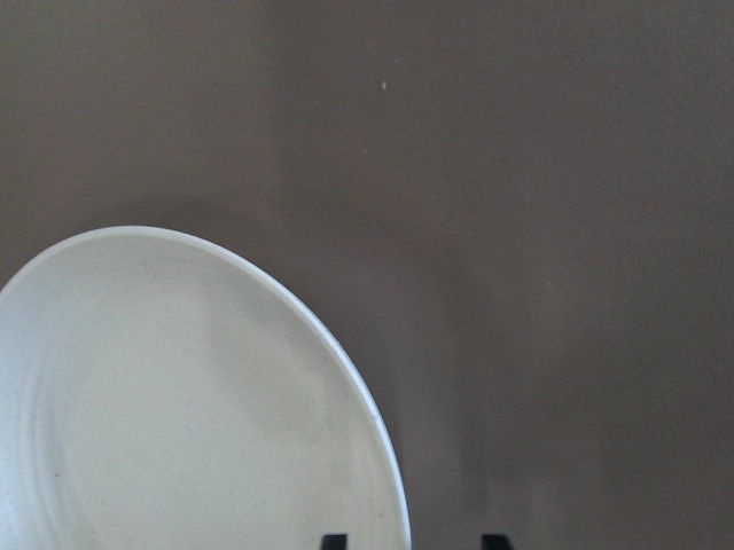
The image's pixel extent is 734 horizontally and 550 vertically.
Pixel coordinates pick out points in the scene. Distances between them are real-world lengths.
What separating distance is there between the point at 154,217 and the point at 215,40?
0.235 feet

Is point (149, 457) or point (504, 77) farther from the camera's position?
point (149, 457)

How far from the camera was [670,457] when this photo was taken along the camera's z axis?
155mm

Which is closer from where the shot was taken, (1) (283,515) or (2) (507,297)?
(2) (507,297)

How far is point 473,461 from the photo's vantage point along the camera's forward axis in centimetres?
17.6

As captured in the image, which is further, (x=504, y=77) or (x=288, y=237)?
(x=288, y=237)

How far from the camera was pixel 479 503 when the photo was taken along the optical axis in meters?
0.176

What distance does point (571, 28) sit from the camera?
0.501 feet

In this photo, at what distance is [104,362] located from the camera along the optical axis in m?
0.226

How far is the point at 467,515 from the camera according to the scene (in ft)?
0.585

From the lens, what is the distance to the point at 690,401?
0.152 m

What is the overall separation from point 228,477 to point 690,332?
170 millimetres

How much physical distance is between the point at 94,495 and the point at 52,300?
0.092 m

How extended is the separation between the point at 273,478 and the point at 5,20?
8.92 inches

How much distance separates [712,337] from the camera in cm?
14.8

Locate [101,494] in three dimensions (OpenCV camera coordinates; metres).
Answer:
(-0.119, 0.099, 0.237)

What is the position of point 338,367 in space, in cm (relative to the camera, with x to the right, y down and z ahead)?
(-1.0, 3.2, 17.9)

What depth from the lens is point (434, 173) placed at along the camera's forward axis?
0.171 metres

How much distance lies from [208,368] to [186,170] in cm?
7.7

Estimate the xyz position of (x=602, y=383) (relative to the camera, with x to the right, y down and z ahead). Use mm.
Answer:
(70, 33, 159)

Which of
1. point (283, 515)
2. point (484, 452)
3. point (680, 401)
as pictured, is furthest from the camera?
point (283, 515)

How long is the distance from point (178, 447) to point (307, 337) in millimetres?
82

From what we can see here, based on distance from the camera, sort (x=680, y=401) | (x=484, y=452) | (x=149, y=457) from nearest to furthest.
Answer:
(x=680, y=401), (x=484, y=452), (x=149, y=457)
